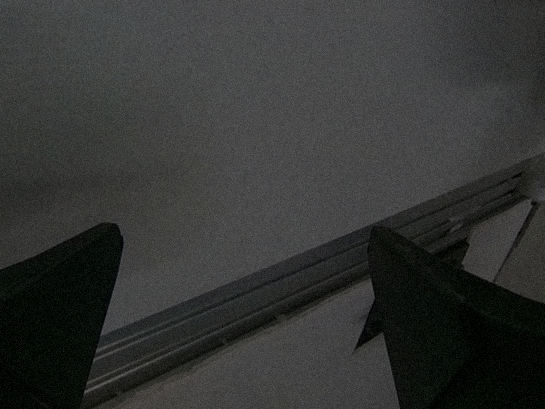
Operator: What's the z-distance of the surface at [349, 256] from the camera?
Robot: 46.1 centimetres
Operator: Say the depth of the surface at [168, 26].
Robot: 20.5 centimetres
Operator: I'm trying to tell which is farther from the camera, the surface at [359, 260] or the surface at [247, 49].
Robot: the surface at [359, 260]
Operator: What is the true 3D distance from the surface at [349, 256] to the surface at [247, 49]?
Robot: 27.5 centimetres
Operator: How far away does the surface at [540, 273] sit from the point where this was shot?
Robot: 76.7 centimetres
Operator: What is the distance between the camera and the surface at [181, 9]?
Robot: 20.5 centimetres
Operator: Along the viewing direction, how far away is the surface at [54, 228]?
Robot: 22.0 centimetres
